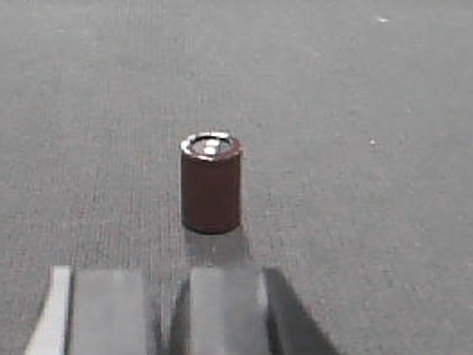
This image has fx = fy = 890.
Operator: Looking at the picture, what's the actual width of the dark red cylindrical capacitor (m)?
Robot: 0.028 m
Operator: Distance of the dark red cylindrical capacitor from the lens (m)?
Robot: 0.416 m
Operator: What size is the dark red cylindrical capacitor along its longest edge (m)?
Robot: 0.048 m
